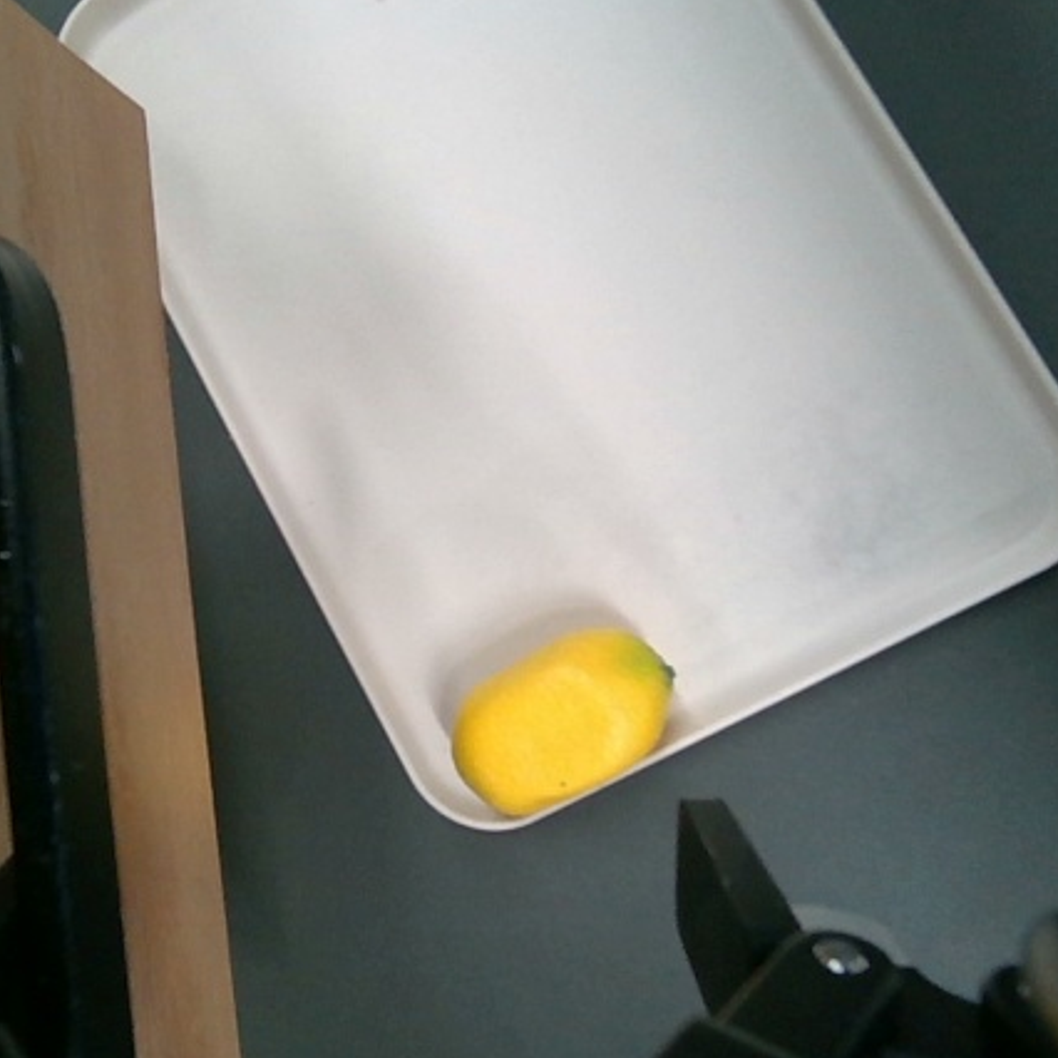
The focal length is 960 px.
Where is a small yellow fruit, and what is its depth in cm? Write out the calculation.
Pixel: (562, 716)
Edge pixels: (462, 778), (664, 666)
Size in the image = √((664 − 462)² + (778 − 666)²) = 231 px
Real size ≈ 8.1 cm
Distance from the camera = focal length × real size ÷ size in the image = 960 × 8.1 ÷ 231 = 33.7 cm
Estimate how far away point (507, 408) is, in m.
0.371
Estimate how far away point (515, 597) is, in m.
0.370
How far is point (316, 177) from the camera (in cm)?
38.8
